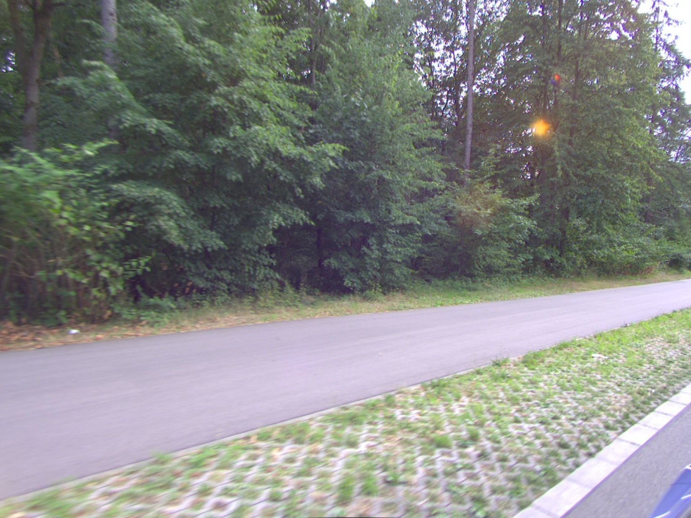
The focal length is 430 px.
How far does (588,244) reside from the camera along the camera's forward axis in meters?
26.6

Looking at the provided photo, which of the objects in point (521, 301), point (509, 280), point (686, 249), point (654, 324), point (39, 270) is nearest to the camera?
point (39, 270)

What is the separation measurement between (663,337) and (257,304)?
25.6ft

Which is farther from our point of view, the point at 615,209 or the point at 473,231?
the point at 615,209

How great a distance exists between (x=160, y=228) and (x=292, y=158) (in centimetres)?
352

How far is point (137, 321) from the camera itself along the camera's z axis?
7.19m

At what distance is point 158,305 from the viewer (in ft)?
25.5

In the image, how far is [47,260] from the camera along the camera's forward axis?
639cm

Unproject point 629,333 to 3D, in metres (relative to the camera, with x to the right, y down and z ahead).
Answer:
(5.05, 1.28, 7.51)

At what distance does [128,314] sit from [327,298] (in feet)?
16.5

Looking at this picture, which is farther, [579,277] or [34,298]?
[579,277]

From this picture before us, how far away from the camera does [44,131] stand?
9.12m

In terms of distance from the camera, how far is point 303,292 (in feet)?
35.1

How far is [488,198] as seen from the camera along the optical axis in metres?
14.7

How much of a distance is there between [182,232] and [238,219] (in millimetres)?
1564

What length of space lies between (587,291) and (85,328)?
16.1 metres

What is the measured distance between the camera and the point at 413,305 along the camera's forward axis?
34.3 feet

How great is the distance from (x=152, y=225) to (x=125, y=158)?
1639mm

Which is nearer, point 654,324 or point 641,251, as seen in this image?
point 654,324

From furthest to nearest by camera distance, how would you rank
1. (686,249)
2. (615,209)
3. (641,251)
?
(686,249)
(641,251)
(615,209)

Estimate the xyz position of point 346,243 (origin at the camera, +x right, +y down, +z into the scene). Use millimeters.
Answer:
(41, -425, 12151)

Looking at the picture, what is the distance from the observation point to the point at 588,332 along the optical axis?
7.79 metres

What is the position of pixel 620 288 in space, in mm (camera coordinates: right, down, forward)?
(11264, 1171, 17332)
